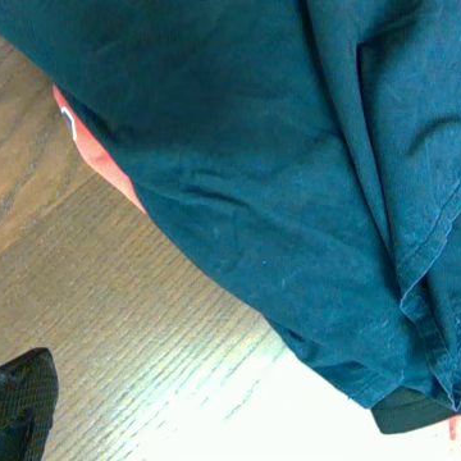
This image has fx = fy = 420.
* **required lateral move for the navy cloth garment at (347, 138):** right
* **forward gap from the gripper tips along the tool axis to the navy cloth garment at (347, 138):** 14.4 centimeters
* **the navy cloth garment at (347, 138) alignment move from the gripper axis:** 4.6 centimeters to the right / 2.4 centimeters up
